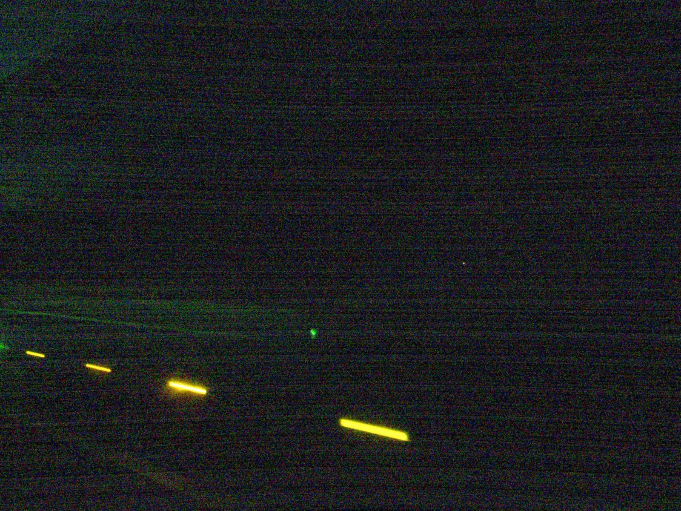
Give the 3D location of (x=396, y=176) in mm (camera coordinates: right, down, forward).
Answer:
(302, -408, 2226)

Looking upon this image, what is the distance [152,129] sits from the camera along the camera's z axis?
12.0 ft

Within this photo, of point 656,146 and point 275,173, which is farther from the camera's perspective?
point 275,173

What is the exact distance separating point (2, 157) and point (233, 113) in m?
4.14

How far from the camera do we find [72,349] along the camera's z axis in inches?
175

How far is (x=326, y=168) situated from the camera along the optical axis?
8.29 feet

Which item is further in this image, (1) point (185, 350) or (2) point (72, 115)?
(2) point (72, 115)

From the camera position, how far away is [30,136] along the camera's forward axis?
510cm

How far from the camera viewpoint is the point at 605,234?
5.62 feet

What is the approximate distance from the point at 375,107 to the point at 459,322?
125 centimetres

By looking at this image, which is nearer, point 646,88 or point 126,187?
point 646,88

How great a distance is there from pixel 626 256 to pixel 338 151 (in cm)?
160

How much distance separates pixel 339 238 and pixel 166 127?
1.94 meters

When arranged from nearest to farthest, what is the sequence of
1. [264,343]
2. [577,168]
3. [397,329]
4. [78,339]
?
[577,168] < [397,329] < [264,343] < [78,339]

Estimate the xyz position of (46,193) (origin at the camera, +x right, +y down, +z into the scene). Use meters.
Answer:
(-3.20, -0.64, 4.76)

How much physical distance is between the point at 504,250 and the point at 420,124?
783 millimetres

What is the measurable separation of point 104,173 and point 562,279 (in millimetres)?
4008

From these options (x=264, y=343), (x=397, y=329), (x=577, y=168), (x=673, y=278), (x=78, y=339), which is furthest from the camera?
(x=78, y=339)

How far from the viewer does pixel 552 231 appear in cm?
179

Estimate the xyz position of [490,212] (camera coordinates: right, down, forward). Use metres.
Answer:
(0.74, -0.20, 2.03)

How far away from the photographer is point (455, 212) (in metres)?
2.16

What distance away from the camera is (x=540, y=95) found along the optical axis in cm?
185

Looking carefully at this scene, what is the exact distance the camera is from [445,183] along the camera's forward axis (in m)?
2.14
